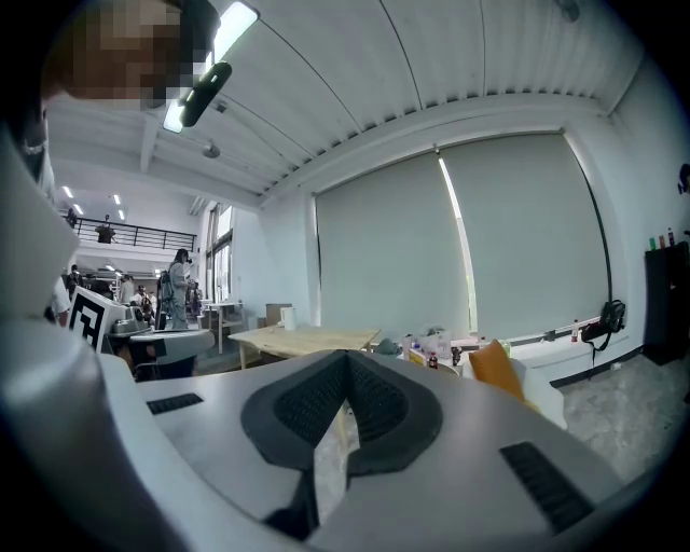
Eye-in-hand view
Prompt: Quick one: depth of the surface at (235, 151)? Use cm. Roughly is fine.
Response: 153 cm.

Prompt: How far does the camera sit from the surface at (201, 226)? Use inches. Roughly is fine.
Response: 215 in.

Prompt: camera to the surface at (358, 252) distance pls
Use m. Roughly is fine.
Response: 1.92 m.

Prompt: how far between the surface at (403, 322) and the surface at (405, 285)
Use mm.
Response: 400 mm.

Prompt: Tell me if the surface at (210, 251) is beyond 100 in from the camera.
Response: Yes.

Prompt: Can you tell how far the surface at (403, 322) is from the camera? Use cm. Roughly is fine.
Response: 163 cm.

